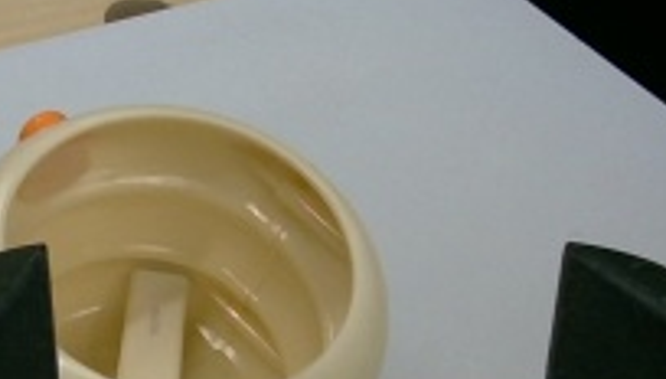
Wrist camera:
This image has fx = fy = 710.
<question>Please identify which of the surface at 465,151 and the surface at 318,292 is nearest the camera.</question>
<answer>The surface at 318,292</answer>
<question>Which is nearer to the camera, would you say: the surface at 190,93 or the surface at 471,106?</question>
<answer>The surface at 190,93</answer>
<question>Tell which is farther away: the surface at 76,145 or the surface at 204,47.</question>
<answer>The surface at 204,47</answer>
